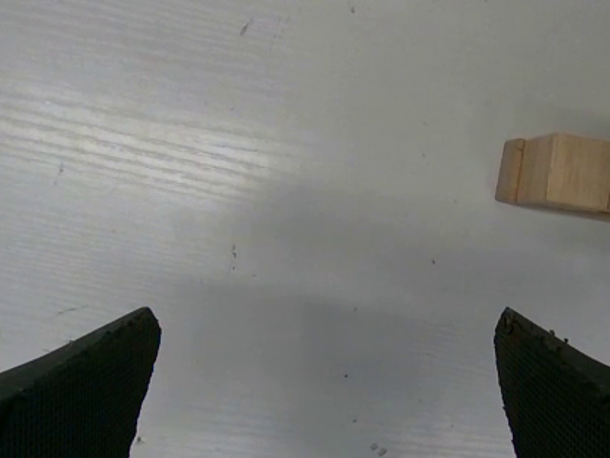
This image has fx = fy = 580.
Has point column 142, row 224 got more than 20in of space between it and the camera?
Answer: no
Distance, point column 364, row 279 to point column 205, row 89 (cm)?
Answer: 11.5cm
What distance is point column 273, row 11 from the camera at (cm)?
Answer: 26.9cm
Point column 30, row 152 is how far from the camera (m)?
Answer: 0.264m
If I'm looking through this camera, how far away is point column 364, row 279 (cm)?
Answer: 27.8cm
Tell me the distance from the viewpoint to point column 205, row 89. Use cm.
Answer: 26.8cm
